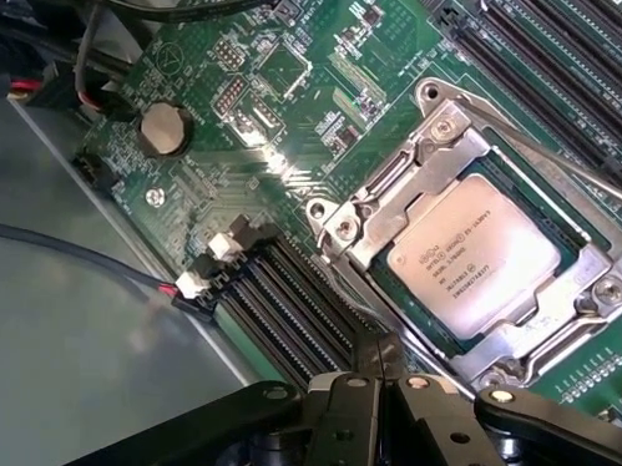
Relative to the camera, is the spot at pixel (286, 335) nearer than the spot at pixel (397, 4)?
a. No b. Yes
a

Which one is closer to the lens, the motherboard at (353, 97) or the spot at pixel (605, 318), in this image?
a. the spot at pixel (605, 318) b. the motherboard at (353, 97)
a

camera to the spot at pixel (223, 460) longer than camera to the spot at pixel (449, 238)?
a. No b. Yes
a

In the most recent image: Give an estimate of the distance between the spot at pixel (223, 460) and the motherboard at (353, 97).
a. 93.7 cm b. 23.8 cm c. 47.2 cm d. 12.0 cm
d

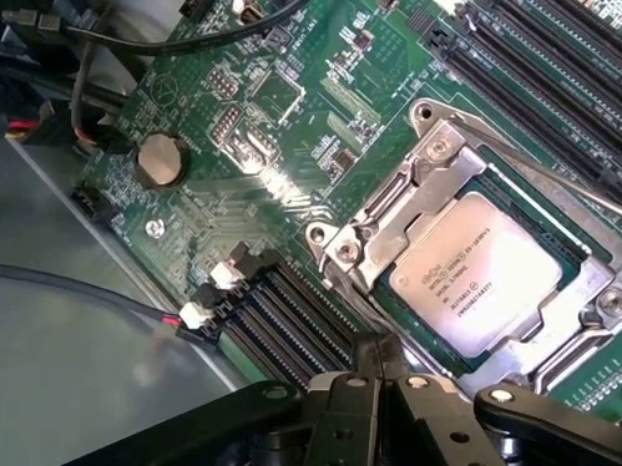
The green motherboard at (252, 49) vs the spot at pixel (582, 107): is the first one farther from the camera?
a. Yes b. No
a

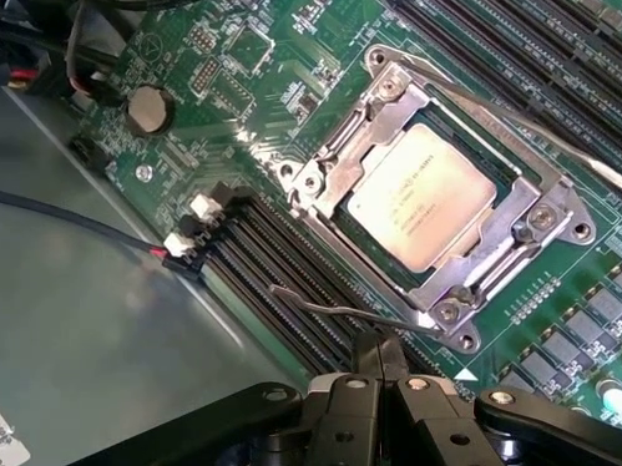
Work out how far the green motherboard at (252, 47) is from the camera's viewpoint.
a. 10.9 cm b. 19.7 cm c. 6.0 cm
b

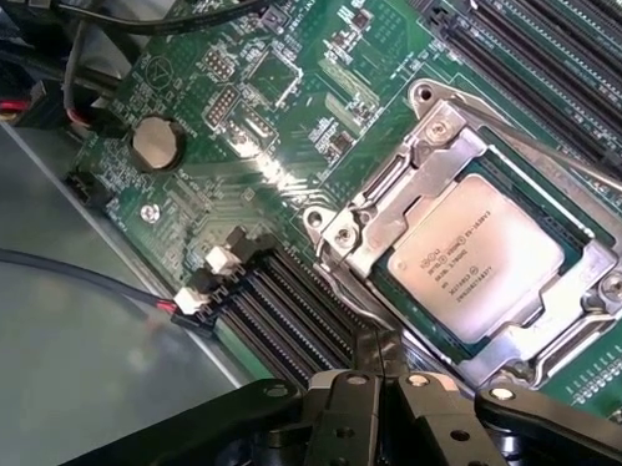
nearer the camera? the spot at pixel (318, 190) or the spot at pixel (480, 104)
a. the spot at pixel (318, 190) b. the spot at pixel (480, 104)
b

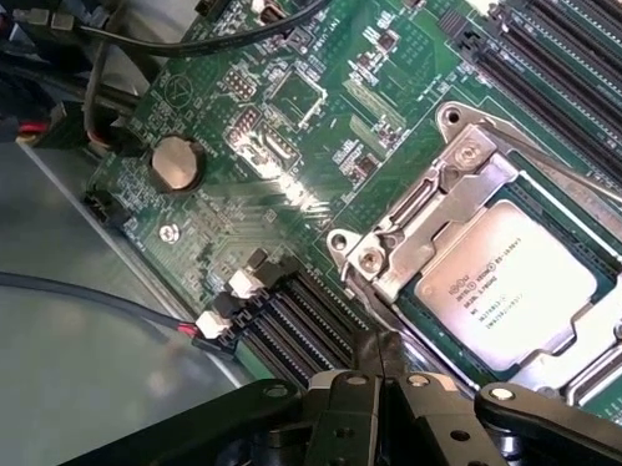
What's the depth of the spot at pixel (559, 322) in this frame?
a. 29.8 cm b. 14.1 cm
b

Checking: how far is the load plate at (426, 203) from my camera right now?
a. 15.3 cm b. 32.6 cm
a

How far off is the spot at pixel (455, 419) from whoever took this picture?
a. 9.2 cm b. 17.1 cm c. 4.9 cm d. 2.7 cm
a

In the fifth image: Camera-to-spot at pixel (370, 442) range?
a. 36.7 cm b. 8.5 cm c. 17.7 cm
b

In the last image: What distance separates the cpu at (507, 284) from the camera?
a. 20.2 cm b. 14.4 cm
b

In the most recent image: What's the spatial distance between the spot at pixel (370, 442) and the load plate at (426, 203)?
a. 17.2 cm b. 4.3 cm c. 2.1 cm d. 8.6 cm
d

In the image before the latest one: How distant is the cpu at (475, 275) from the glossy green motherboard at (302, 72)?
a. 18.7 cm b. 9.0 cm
b

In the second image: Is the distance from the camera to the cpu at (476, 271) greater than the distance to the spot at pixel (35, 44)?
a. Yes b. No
b

